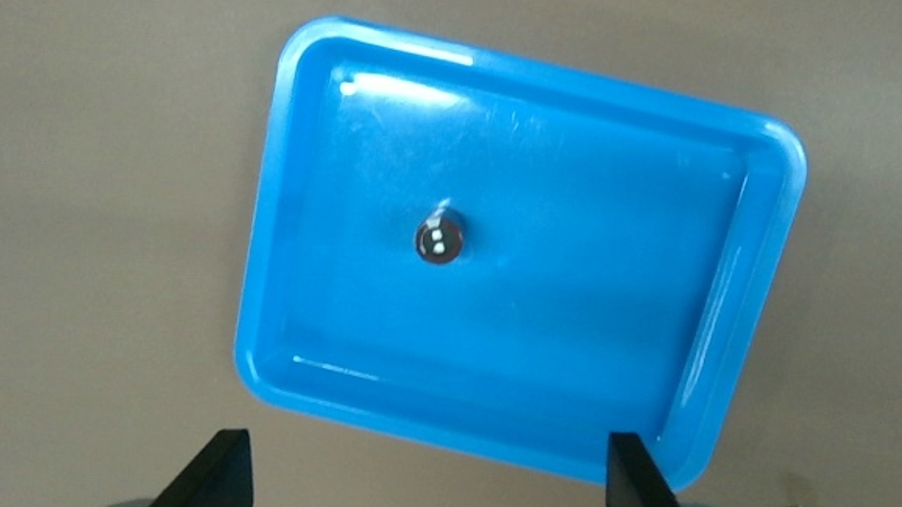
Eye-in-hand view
Operator: Would the gripper still be short of the blue tray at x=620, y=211 after advancing 7 in in the direction it points? Return JSON.
Robot: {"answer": true}
Operator: Does the hand have to go higher or lower in its camera image to point at the blue tray? Return JSON.
Robot: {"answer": "up"}
Operator: On which side, left or right, of the fingers is the blue tray? Return JSON.
Robot: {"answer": "right"}
